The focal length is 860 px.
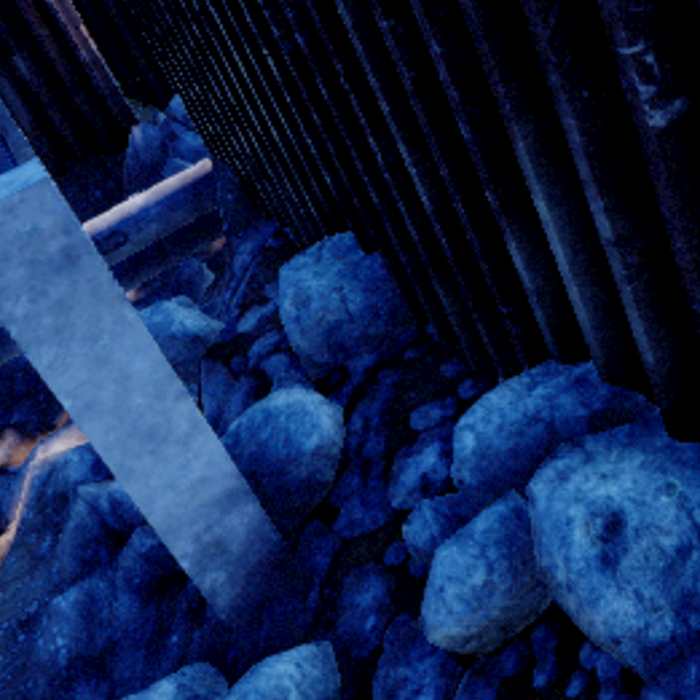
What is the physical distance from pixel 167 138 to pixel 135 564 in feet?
36.9

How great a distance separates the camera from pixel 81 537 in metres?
9.07

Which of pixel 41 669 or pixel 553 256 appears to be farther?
pixel 41 669

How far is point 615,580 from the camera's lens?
162 inches

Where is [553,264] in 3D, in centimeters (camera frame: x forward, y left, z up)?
(473, -116, 49)

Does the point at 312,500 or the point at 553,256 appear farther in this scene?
the point at 312,500

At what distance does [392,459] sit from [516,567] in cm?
206

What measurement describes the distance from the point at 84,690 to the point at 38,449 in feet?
14.8

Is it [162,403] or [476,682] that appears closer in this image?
[476,682]

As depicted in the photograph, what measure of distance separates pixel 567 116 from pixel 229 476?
12.3ft

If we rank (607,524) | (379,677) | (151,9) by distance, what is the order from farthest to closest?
(151,9), (379,677), (607,524)

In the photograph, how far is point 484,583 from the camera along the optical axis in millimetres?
4758

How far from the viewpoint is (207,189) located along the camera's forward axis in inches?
499

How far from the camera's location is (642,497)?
4192 millimetres

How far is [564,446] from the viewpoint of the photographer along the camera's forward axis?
4.73 m

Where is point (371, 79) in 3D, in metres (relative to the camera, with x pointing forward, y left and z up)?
(5.15, -0.14, 1.68)

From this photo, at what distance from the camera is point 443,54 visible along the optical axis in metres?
4.13

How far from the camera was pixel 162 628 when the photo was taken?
8.02 metres

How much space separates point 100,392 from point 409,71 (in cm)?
273

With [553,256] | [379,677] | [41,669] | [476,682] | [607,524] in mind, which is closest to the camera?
[607,524]

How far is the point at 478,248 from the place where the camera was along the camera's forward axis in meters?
5.26

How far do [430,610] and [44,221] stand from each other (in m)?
3.03

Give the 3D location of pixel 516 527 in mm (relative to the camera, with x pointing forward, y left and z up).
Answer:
(4757, -921, -911)
